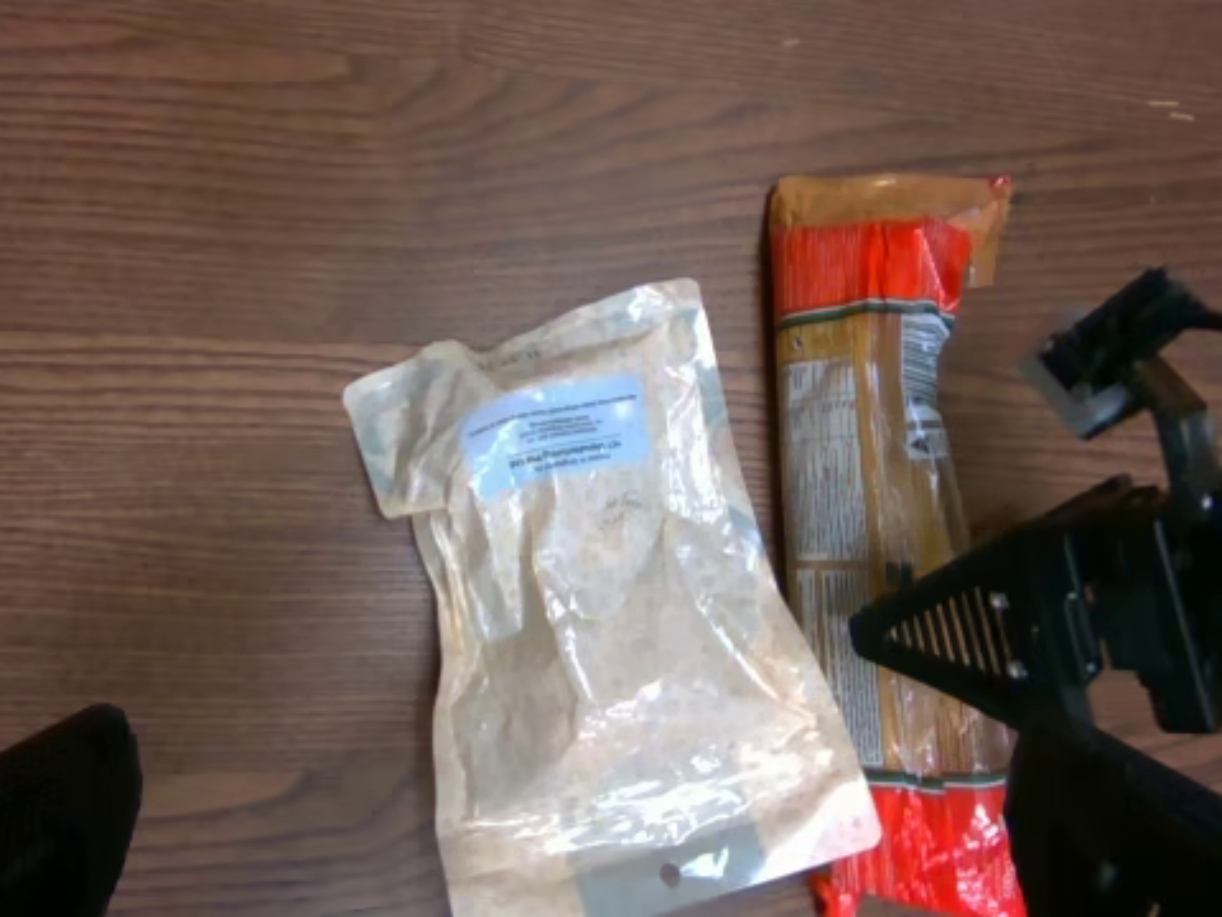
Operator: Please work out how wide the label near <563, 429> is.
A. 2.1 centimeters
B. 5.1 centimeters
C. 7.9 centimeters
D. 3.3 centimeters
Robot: D
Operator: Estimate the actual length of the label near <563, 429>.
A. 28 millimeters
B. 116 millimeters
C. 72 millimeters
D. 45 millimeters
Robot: C
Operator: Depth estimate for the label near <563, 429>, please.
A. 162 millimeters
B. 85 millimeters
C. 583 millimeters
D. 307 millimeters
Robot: D
